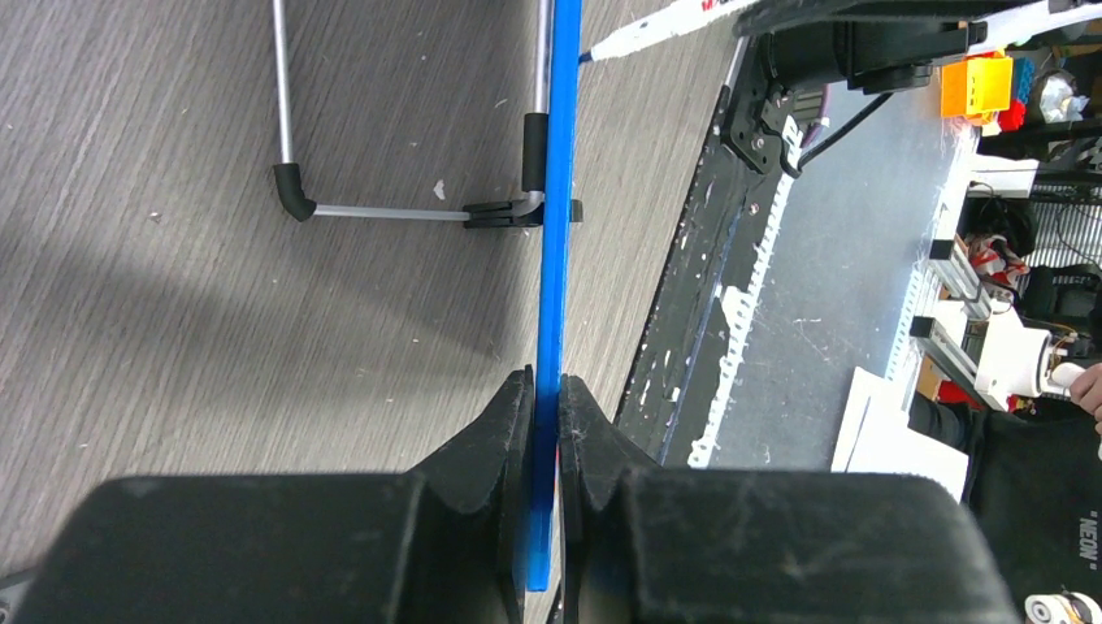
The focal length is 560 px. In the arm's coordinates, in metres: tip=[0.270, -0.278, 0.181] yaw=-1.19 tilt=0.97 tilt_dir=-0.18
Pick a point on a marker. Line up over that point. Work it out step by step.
Marker: pixel (629, 42)
Spot straight below the gripper: (340, 325)
Gap right in the image ≈ 0.049 m
Gap up in the image ≈ 0.104 m
Image right, in the arm's axes = (cos(yaw), sin(yaw)) = (cos(-1.19), sin(-1.19)) = (0.372, -0.928)
Image up, in the arm's axes = (-sin(yaw), cos(yaw)) = (0.928, 0.372)
Move = gap right * image right + gap up * image up = 0.049 * (0.372, -0.928) + 0.104 * (0.928, 0.372) = (0.115, -0.007) m
New position = tip + move = (0.270, -0.278) + (0.115, -0.007) = (0.385, -0.285) m
Distance to move = sqrt(0.115^2 + (-0.007)^2) = 0.115 m
Already lined up (within 0.02 m)? 0.115 >= 0.02, so no
